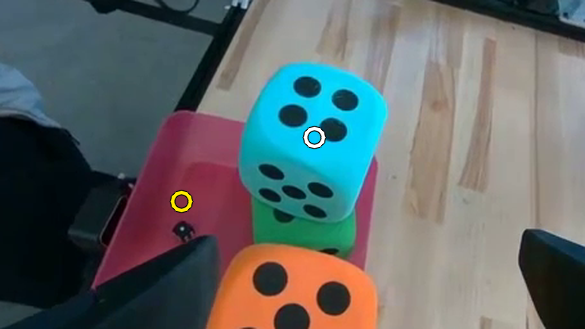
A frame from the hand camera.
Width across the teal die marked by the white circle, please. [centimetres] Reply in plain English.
Maybe 7.7 cm.
